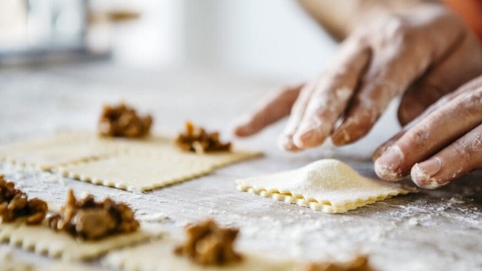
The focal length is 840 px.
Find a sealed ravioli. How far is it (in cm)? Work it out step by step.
Position in the image: (322, 186)
Edges: (235, 181), (412, 191)
Size in pixels = sqrt((412 - 235)^2 + (191 - 181)^2) = 177 px
True size ≈ 8.8 cm
Distance = focal length * true size / size in pixels = 840 * 8.8 / 177 = 41.8 cm
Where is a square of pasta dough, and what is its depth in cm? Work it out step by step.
Position in the image: (148, 168)
Edges: (64, 175), (255, 155)
Size in pixels = sqrt((255 - 64)^2 + (175 - 155)^2) = 192 px
True size ≈ 10.7 cm
Distance = focal length * true size / size in pixels = 840 * 10.7 / 192 = 46.8 cm
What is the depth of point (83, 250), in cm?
34.3
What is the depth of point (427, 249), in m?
0.354
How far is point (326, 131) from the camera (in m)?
0.464
